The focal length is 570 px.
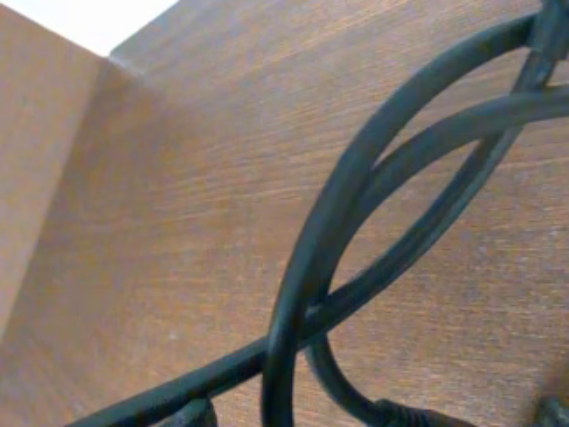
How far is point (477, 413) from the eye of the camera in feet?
0.585

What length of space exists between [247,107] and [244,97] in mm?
13

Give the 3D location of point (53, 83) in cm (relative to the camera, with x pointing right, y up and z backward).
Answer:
(-27.8, 15.9, -75.0)

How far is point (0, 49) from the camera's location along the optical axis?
0.720m

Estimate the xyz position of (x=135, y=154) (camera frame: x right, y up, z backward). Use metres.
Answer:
(-0.132, 0.053, -0.544)

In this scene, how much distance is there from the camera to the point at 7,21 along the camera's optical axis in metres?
0.728

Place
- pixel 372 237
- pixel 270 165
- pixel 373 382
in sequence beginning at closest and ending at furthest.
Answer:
pixel 373 382 → pixel 372 237 → pixel 270 165

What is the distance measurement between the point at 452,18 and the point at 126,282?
12.14 inches

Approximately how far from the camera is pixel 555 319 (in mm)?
168

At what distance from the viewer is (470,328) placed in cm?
19.2

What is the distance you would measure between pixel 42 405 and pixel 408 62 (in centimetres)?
41.3

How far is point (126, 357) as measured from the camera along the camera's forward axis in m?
0.401

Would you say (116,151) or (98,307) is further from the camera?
(116,151)

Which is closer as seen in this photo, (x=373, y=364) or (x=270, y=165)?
(x=373, y=364)

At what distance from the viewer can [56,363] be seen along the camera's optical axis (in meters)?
0.505

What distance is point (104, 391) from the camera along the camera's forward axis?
41.2cm

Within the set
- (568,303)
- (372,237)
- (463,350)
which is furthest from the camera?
(372,237)

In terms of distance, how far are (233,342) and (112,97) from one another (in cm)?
44.8

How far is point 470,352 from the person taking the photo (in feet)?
0.619

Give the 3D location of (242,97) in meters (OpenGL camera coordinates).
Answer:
(-0.027, 0.081, -0.410)

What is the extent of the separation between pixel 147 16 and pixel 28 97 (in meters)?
0.183

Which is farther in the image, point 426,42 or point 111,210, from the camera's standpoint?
point 111,210

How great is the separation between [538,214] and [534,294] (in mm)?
29
